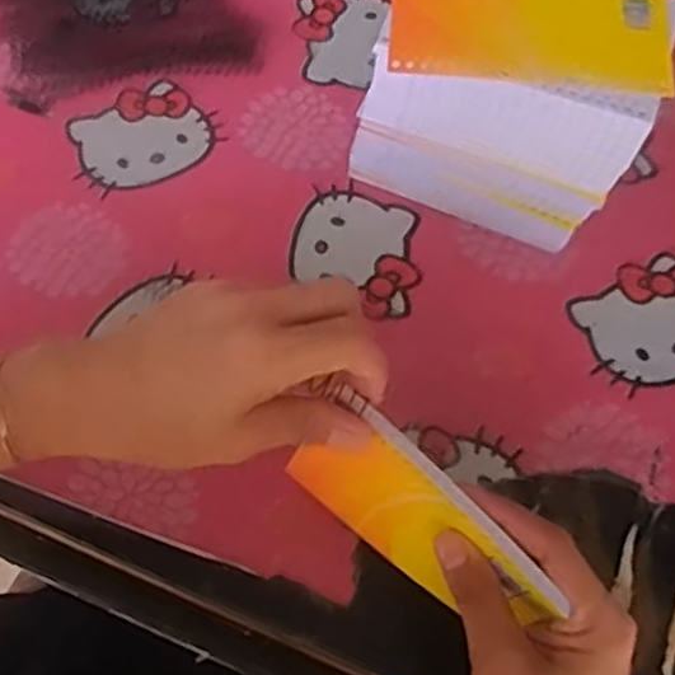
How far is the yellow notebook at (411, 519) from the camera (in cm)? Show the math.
Edge pixels: (326, 392), (569, 613)
Real size ≈ 15.0 cm
Size in pixels = √((569 - 326)² + (613 - 392)²) = 328 px
Focal length ≈ 860 px
Depth = focal length × real size / size in pixels = 860 × 15.0 / 328 = 39.3 cm
